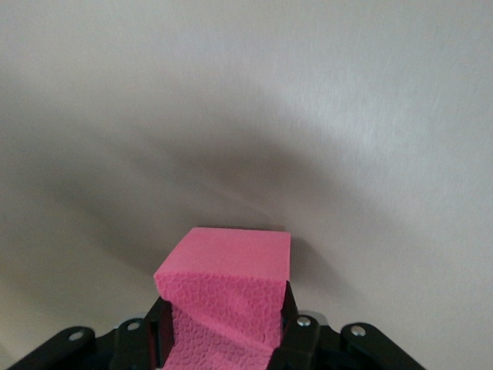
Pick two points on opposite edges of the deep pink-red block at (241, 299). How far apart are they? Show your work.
Actual span ≈ 5.3 cm
Edges: (165, 299), (283, 299)
Span in pixels = 283 − 165 = 118 px
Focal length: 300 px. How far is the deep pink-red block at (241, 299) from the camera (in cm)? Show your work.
Depth = focal length × actual span / span in pixels = 300 × 5.3 / 118 = 13.5 cm
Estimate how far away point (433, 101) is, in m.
0.162
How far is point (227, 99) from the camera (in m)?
0.179
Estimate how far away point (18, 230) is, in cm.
22.0
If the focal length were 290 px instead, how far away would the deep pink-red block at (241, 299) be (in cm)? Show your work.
Depth = focal length × actual span / span in pixels = 290 × 5.3 / 118 = 13.0 cm
